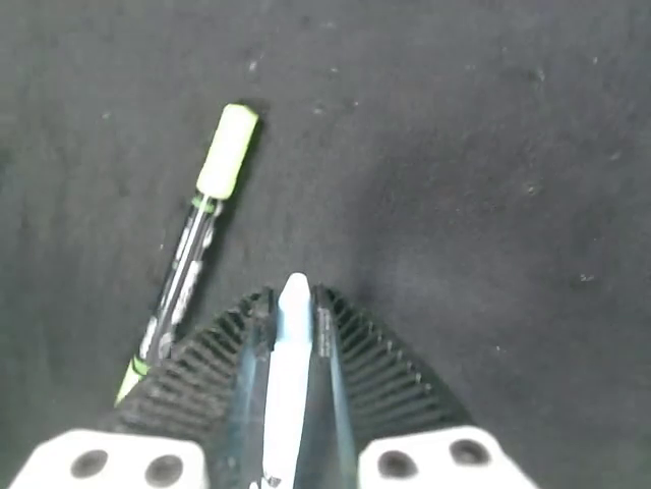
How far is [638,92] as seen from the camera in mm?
126

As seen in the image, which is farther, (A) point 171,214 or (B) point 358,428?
(A) point 171,214

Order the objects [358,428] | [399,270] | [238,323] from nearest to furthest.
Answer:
[358,428] < [238,323] < [399,270]

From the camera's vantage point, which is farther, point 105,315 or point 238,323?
point 105,315

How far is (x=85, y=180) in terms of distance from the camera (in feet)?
0.473

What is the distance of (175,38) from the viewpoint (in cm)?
12.7

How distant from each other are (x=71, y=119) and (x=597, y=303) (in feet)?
0.571

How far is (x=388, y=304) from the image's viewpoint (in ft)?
0.511

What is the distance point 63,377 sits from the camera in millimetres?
174

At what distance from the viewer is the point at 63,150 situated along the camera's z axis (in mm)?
141

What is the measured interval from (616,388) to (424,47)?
0.136 m

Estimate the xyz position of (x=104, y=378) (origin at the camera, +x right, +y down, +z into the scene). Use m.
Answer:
(-0.081, 0.052, 0.173)

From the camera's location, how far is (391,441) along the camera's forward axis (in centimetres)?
7.9

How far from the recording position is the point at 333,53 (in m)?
0.126

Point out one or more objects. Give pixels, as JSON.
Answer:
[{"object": "pale blue pen", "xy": [290, 357]}]

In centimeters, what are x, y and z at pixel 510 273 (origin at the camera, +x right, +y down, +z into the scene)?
(6.1, 1.1, 14.9)

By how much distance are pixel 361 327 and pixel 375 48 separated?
0.074m

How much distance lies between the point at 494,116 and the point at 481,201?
0.082 feet
